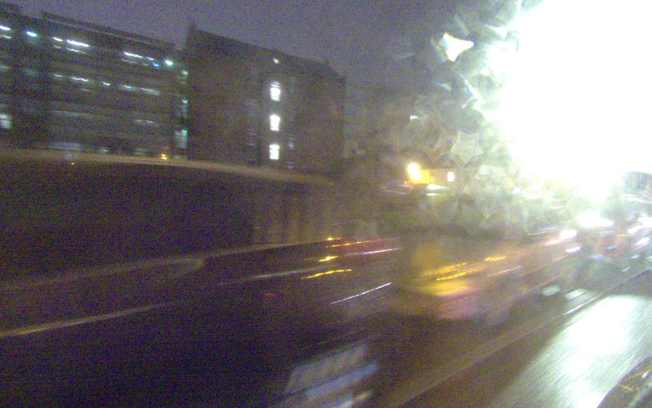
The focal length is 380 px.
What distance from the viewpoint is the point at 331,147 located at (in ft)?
188

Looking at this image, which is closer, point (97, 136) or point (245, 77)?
point (245, 77)

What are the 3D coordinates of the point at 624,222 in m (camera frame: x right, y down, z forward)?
(6.18, 0.37, 7.98)

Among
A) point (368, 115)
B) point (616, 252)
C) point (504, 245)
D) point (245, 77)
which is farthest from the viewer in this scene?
point (368, 115)

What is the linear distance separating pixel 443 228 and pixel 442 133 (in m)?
8.93

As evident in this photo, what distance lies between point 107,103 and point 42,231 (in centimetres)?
4506

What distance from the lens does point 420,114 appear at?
1413 cm

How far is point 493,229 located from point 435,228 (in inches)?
28.4

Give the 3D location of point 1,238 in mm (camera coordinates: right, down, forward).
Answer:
(-1169, 121, 1369)

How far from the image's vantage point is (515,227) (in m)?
4.82

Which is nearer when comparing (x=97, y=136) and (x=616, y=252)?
(x=616, y=252)

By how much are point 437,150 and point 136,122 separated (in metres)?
37.1

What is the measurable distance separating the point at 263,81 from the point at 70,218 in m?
1.09

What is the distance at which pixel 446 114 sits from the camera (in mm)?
14376

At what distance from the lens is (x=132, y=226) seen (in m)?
1.65

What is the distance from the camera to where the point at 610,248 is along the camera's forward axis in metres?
7.75

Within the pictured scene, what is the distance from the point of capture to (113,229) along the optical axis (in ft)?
5.22

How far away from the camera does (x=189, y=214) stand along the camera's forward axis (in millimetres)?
1911

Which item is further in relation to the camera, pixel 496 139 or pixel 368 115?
pixel 496 139

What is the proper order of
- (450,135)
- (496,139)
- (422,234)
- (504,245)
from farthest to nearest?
(496,139)
(450,135)
(422,234)
(504,245)

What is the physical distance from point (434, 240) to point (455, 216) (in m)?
1.85

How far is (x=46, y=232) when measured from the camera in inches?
56.8

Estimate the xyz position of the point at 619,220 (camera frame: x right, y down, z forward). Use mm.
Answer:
(6117, 322, 8048)
